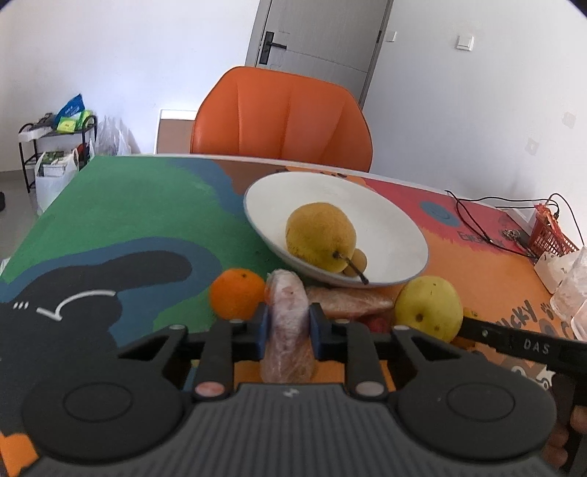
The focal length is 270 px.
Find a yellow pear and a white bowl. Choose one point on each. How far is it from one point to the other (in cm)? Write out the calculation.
Yellow pear: pixel (321, 236), depth ~ 20.5 cm
White bowl: pixel (394, 246), depth ~ 30.0 cm
Difference in the image plane ~ 9.8 cm
Depth difference = 30.0 - 20.5 = 9.5 cm
Distance = sqrt(difference in the image plane**2 + depth difference**2) = sqrt(9.8**2 + 9.5**2) = 13.6 cm
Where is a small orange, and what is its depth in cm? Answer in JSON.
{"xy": [237, 292], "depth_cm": 17.5}
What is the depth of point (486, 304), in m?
0.277
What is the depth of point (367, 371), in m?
0.068
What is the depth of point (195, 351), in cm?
9.0
